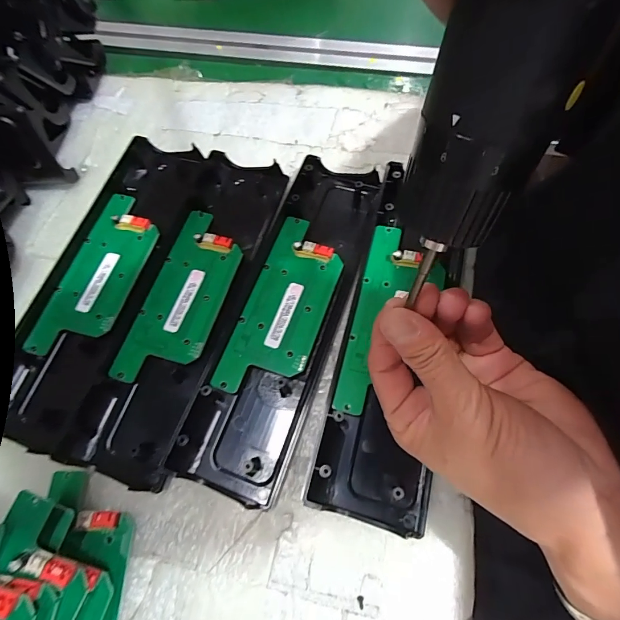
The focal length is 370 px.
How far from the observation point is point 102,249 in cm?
28.4

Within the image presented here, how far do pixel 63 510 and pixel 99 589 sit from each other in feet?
0.146

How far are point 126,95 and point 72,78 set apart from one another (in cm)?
4.6

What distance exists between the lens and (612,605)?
0.134m

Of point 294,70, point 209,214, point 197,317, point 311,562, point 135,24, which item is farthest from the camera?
point 135,24

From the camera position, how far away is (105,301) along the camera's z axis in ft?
0.871

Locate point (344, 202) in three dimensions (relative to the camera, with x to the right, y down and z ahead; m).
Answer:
(0.028, -0.088, 0.299)

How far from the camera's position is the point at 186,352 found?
0.810ft

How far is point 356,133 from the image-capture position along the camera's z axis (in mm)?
330

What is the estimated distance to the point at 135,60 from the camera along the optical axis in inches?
15.93

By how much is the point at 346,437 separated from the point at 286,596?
0.295ft

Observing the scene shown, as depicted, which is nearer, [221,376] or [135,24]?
[221,376]

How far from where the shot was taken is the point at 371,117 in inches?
13.22

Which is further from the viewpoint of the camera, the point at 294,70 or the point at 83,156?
the point at 294,70

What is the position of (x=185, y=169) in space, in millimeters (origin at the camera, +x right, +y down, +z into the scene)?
(-107, -121, 316)

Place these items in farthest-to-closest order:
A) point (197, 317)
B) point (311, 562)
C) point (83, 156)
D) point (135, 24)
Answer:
point (135, 24) → point (83, 156) → point (197, 317) → point (311, 562)

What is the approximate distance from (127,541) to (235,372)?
0.114 meters

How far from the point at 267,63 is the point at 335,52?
0.072 m

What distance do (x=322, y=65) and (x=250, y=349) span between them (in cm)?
31.4

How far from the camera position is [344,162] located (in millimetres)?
316

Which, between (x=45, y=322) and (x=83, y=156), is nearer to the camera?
(x=45, y=322)

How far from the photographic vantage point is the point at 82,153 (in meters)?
0.341

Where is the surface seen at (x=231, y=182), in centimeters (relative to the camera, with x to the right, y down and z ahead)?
(-6.6, -10.7, 30.8)
